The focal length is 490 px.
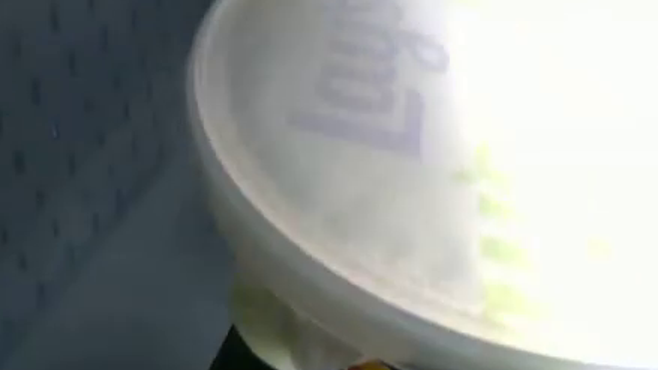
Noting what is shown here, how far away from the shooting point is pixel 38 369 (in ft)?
0.855

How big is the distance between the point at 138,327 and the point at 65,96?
12.8 centimetres

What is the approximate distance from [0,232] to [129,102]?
0.106 meters

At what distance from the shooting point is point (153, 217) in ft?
1.106

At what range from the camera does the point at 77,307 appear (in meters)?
0.287

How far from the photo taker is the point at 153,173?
354 millimetres

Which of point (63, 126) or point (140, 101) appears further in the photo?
point (140, 101)

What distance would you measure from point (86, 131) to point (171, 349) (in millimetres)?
128

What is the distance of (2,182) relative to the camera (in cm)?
23.8

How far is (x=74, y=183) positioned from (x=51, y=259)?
4.3 centimetres

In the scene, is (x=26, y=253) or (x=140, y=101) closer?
(x=26, y=253)

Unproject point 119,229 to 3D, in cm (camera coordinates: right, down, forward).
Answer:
(-13.5, 3.0, 32.7)

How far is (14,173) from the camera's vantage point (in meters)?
0.243

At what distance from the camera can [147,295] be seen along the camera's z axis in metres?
0.295

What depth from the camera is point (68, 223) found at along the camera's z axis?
0.934 ft

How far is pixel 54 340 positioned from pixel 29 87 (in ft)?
0.435

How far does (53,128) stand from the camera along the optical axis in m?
0.260

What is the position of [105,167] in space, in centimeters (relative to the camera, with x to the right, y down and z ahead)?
(-13.2, -1.0, 30.4)

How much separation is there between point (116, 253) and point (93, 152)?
66mm

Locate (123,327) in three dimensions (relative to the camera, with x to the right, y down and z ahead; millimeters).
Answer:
(-115, 81, 280)

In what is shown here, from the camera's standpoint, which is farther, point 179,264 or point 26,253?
point 179,264
